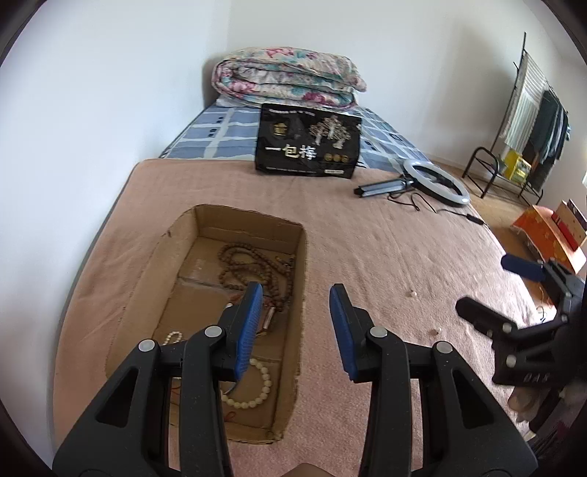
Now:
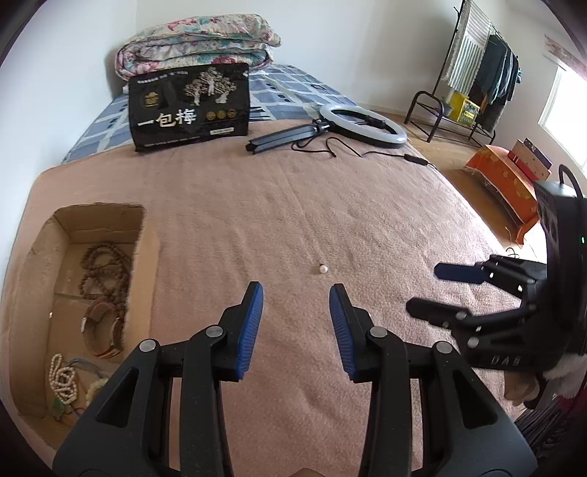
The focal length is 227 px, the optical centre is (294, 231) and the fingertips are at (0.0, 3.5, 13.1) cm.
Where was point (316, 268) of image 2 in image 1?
[409, 292]
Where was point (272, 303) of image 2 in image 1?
[382, 312]
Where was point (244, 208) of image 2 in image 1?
[360, 241]
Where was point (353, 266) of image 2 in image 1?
[431, 295]
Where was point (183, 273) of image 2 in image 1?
[318, 282]
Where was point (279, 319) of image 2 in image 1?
[386, 323]
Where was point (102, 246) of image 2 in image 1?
[241, 247]
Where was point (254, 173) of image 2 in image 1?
[363, 214]
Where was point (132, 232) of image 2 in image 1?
[278, 242]
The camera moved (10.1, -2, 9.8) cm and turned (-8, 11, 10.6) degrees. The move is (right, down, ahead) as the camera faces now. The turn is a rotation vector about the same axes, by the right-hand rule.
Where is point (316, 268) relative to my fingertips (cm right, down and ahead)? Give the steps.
In image 1: (409, 292)
Lens distortion: too large to triangulate
Estimated depth ≈ 25.2 cm
Right of the camera ≈ 2.6 cm
Down from the camera ≈ 4.1 cm
Offset = (right, down, depth) - fingertips = (2.6, 4.1, 25.2) - (0.0, 3.5, 13.1) = (2.6, 0.6, 12.1) cm
Would closing now pinch that exact spot? no
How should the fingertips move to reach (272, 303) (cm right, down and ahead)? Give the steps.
In image 1: (382, 312)
Lens distortion: too large to triangulate
Estimated depth ≈ 21.7 cm
Right of the camera ≈ -2.1 cm
Down from the camera ≈ 7.1 cm
Offset = (right, down, depth) - fingertips = (-2.1, 7.1, 21.7) - (0.0, 3.5, 13.1) = (-2.1, 3.6, 8.6) cm
Would closing now pinch that exact spot? no
